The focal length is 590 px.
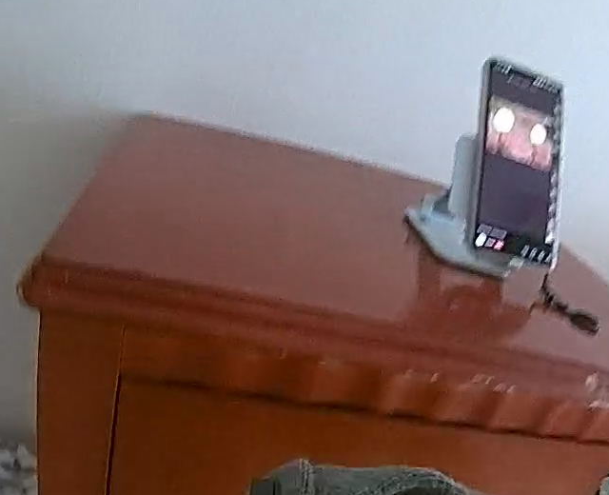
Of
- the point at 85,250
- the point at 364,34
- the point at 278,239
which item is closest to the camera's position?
the point at 85,250

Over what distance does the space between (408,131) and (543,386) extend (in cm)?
39.9

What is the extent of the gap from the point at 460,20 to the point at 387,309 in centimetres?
43.9

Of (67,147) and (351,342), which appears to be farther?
(67,147)

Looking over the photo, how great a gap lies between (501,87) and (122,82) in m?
0.41

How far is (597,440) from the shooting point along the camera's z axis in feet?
1.20

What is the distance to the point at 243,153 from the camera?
560 mm

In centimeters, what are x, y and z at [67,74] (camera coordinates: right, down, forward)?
(-26.3, -20.4, 60.3)

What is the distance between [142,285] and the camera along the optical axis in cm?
28.6

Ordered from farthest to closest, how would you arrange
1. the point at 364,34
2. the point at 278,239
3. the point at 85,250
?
the point at 364,34 → the point at 278,239 → the point at 85,250

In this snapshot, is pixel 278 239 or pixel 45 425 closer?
pixel 45 425

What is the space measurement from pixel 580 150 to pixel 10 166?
68.3 centimetres

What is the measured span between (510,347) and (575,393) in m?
0.07

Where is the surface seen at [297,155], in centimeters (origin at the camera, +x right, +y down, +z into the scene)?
(-0.7, -9.7, 60.7)

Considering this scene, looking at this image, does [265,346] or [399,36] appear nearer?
[265,346]

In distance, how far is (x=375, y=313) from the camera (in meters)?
0.32

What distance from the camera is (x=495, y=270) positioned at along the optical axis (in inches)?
16.29

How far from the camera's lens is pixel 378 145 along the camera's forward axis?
0.67m

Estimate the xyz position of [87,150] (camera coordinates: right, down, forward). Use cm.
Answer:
(-24.6, -11.7, 63.1)

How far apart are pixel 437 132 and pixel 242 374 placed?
45.8 cm

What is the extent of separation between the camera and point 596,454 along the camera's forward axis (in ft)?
1.22

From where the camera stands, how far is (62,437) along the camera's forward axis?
0.991 ft

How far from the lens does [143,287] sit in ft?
0.94
